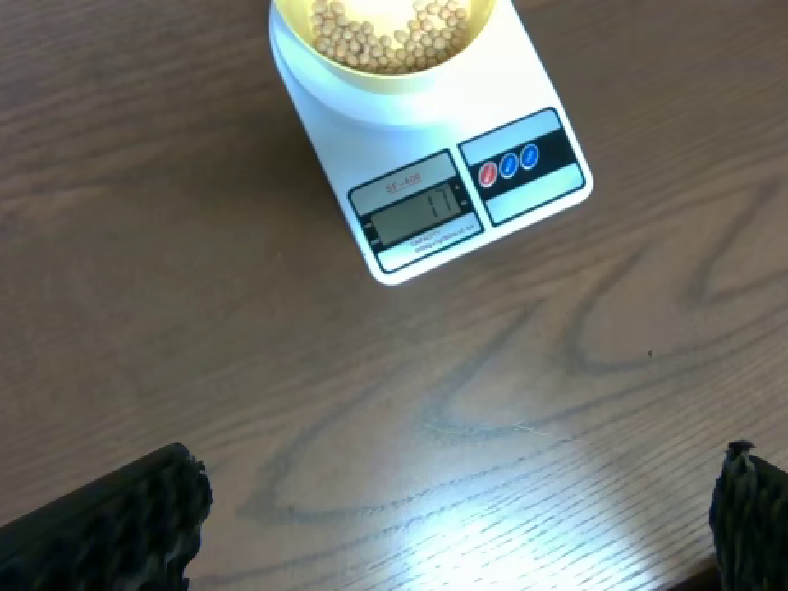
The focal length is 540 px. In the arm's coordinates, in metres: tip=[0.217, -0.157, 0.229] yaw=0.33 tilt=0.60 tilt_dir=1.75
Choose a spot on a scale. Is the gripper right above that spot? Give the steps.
Scale: pixel (452, 158)
Where the gripper would land: (421, 404)
Error right in the image ≈ 0.014 m
Error up in the image ≈ 0.149 m
Image right, in the arm's axes = (cos(yaw), sin(yaw)) = (cos(0.33), sin(0.33)) = (0.946, 0.324)
Image up, in the arm's axes = (-sin(yaw), cos(yaw)) = (-0.324, 0.946)
Move = error right × image right + error up × image up = 0.014 × (0.946, 0.324) + 0.149 × (-0.324, 0.946) = (-0.035, 0.145) m
Target = tip + move = (0.217, -0.157) + (-0.035, 0.145) = (0.182, -0.012) m
Distance to move = √((-0.035)² + 0.145²) = 0.149 m
Lined up (within 0.02 m)? 0.149 ≥ 0.02, so no
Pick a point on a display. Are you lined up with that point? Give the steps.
Display: pixel (430, 207)
Where the gripper would land: (421, 404)
Error right in the image ≈ 0.002 m
Error up in the image ≈ 0.118 m
Image right, in the arm's axes = (cos(yaw), sin(yaw)) = (cos(0.33), sin(0.33)) = (0.946, 0.324)
Image up, in the arm's axes = (-sin(yaw), cos(yaw)) = (-0.324, 0.946)
Move = error right × image right + error up × image up = 0.002 × (0.946, 0.324) + 0.118 × (-0.324, 0.946) = (-0.036, 0.112) m
Target = tip + move = (0.217, -0.157) + (-0.036, 0.112) = (0.181, -0.045) m
Distance to move = √((-0.036)² + 0.112²) = 0.118 m
Lined up (within 0.02 m)? 0.118 ≥ 0.02, so no
